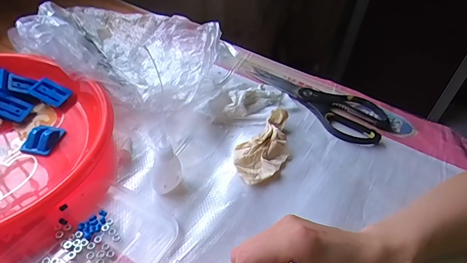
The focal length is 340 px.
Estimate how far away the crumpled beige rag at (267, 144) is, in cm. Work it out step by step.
Opposite edges: (235, 167), (288, 115)
Physical size ~ 9.0 cm
Size in pixels = sqrt((288 - 235)**2 + (167 - 115)**2) = 74 px
Distance from the camera = focal length * physical size / size in pixels = 340 * 9.0 / 74 = 41.4 cm
